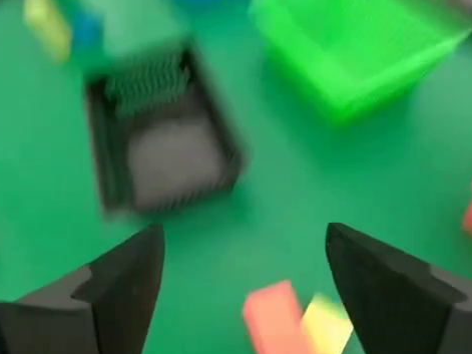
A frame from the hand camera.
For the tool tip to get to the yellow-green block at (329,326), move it 0.060 m right, 0.096 m down and 0.055 m forward.
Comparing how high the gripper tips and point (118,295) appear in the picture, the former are higher.
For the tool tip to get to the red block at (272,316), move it 0.026 m right, 0.093 m down and 0.060 m forward.
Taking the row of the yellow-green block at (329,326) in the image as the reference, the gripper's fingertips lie above it.
